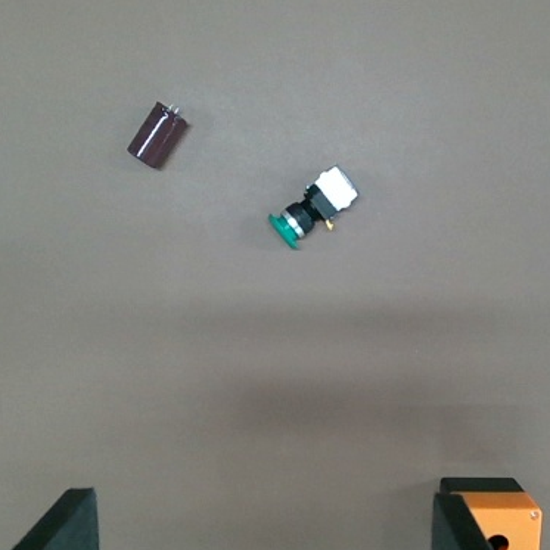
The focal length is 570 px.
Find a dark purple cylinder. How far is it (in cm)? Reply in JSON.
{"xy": [158, 136], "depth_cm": 49.5}
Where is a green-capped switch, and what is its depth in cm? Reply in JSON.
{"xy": [313, 210], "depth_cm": 50.6}
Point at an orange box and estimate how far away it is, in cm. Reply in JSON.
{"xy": [503, 525], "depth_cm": 50.3}
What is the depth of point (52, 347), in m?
0.55
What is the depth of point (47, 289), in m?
0.54
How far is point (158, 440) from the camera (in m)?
0.56
